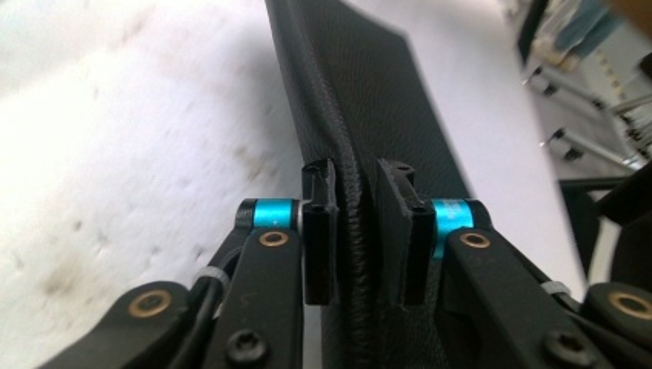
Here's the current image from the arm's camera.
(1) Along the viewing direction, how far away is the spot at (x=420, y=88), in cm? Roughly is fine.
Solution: About 21 centimeters.
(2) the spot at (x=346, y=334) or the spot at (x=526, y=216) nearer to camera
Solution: The spot at (x=346, y=334) is closer to the camera.
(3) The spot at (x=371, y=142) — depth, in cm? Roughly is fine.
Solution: Estimated at 16 centimeters.
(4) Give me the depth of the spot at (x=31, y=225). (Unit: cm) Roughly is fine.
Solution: The camera is 10 centimeters from the spot at (x=31, y=225).
